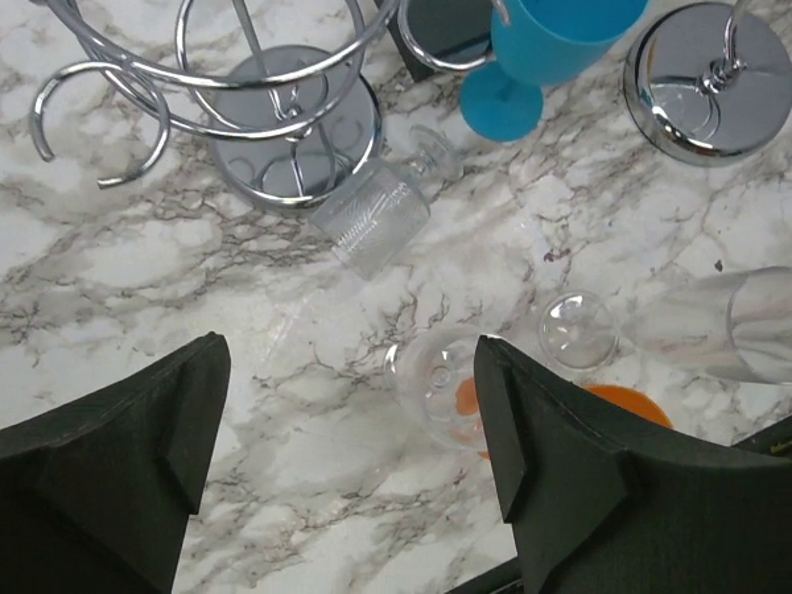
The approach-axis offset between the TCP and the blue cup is 28.9 cm.
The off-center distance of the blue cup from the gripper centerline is 14.2 cm to the right.
